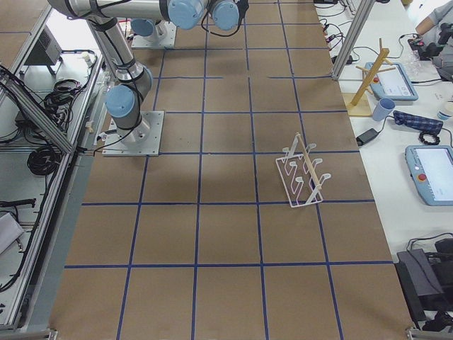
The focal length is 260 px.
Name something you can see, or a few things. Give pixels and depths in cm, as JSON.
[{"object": "white wire cup rack", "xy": [302, 187], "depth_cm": 108.7}, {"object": "blue cup on desk", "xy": [385, 106], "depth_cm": 130.5}, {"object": "blue checked cloth", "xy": [422, 123], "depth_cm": 131.0}, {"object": "black beaded bracelet", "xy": [437, 140], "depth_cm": 129.4}, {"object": "black power adapter", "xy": [362, 139], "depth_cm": 128.0}, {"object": "aluminium frame post", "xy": [345, 53], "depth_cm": 126.8}]
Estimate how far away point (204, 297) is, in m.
0.90
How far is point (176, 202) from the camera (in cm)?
106.4
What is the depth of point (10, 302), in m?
1.48
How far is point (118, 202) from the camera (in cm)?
106.5
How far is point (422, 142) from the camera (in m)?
1.29
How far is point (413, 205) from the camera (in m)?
1.13
